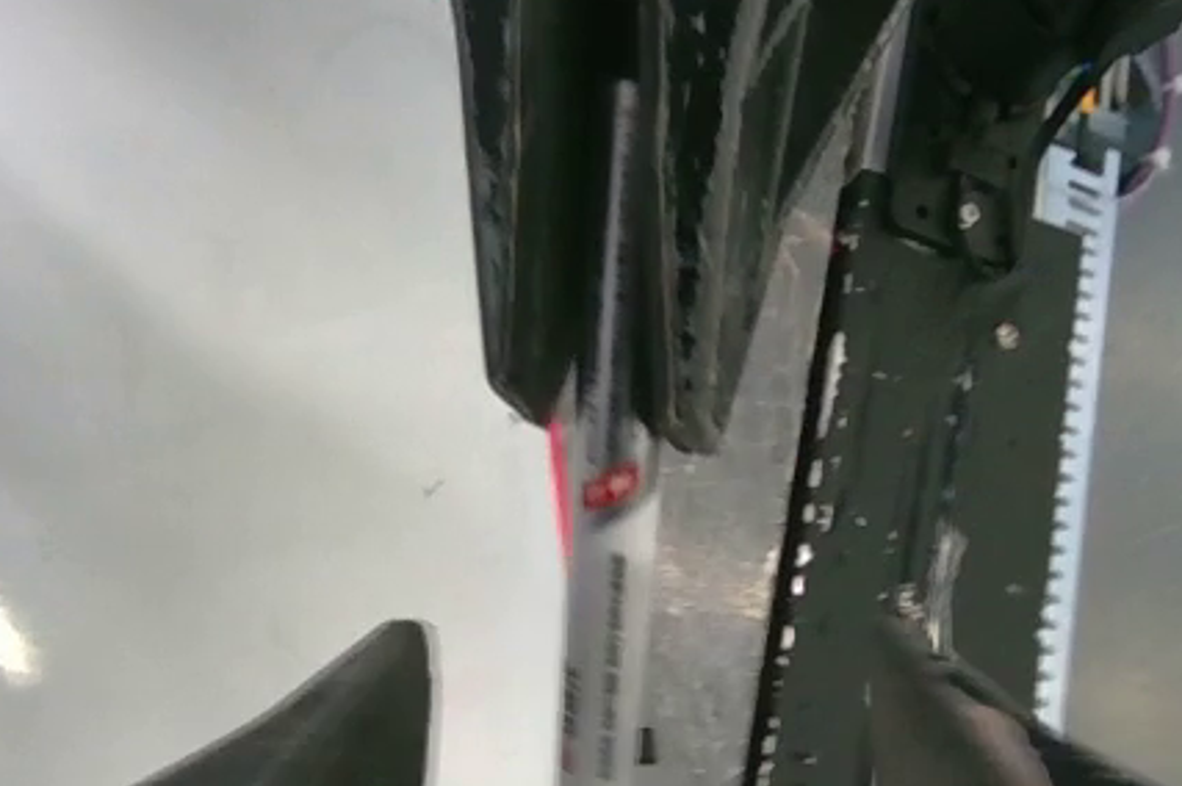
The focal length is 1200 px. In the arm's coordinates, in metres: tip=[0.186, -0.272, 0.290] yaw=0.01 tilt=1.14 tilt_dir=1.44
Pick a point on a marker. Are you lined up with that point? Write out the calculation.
Marker: pixel (610, 446)
Spot straight below the gripper: (642, 643)
Offset right in the picture ≈ -0.011 m
Offset up in the picture ≈ 0.018 m
Picture right, in the arm's axes = (cos(yaw), sin(yaw)) = (cos(0.01), sin(0.01)) = (1.000, 0.010)
Picture up, in the arm's axes = (-sin(yaw), cos(yaw)) = (-0.010, 1.000)
Move = offset right × picture right + offset up × picture up = -0.011 × (1.000, 0.010) + 0.018 × (-0.010, 1.000) = (-0.011, 0.018) m
Goal = tip + move = (0.186, -0.272) + (-0.011, 0.018) = (0.175, -0.254) m
Length of the move = √((-0.011)² + 0.018²) = 0.021 m
Lined up (within 0.02 m)? 0.021 ≥ 0.02, so no
